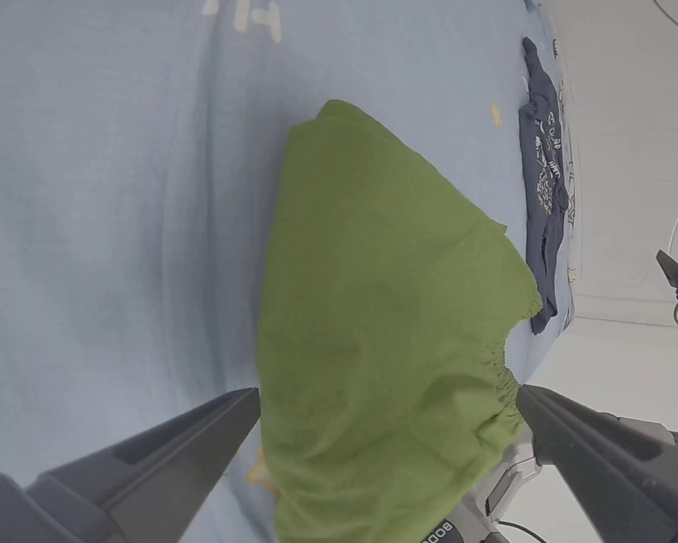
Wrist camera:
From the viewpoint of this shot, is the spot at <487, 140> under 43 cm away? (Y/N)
Y
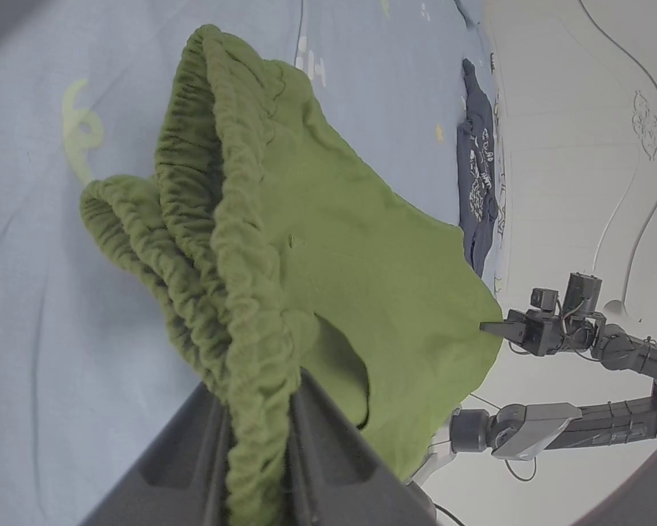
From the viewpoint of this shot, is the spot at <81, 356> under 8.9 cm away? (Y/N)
N
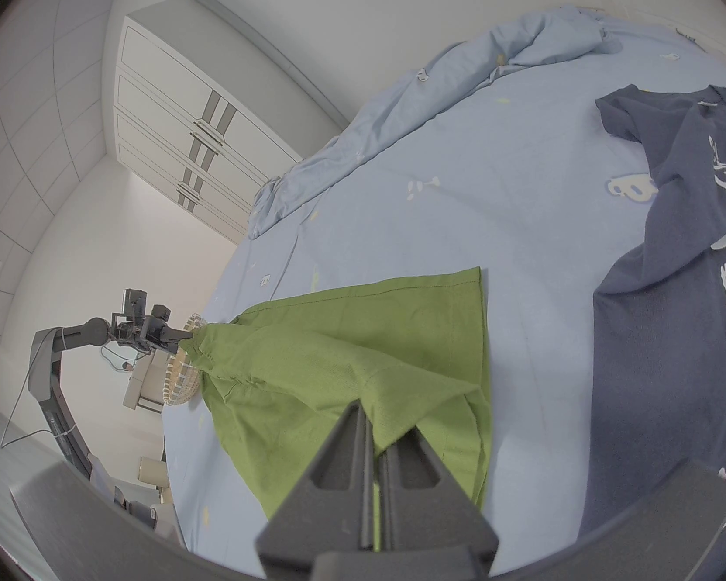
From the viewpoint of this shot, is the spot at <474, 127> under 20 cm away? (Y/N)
N
